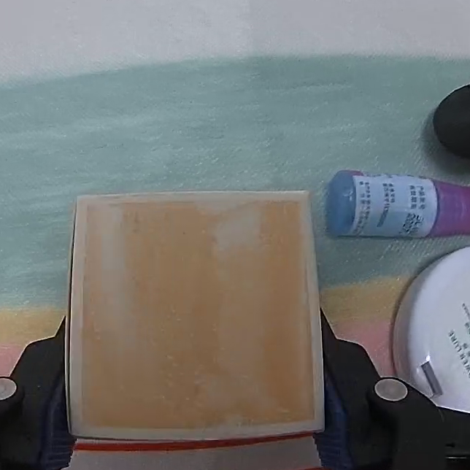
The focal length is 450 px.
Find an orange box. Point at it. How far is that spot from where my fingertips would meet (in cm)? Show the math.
Where the fingertips would meet: at (191, 308), depth ≈ 13.1 cm
Orange box: at (195, 314), depth ≈ 8.5 cm
Ahead = object depth − fingertip depth = 8.5 − 13.1 = -4.6 cm
Right of the fingertips ≈ 0.1 cm
Down from the fingertips ≈ -1.1 cm
Distance = √(ahead² + right² + down²) = √((-4.6)² + 0.1² + (-1.1)²) = 4.7 cm
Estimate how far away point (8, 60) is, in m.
0.168
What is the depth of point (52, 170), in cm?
14.9
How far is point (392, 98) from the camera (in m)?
0.155
